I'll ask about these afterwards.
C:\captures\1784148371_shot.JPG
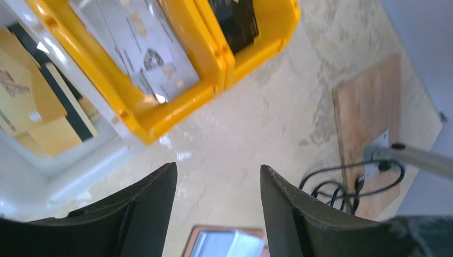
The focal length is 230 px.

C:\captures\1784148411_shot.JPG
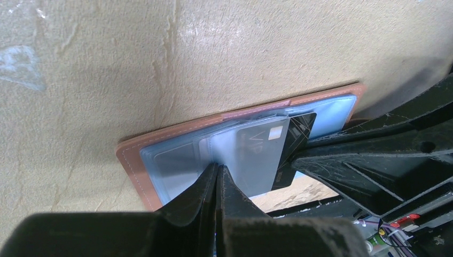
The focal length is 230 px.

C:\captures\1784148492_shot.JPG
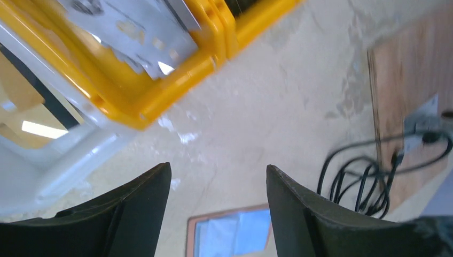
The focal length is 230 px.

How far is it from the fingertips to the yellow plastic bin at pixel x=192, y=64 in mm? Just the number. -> 134
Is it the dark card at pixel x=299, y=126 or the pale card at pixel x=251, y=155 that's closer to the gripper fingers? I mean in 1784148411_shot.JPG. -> pale card
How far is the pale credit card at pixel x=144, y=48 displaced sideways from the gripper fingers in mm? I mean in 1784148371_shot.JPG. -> left 91
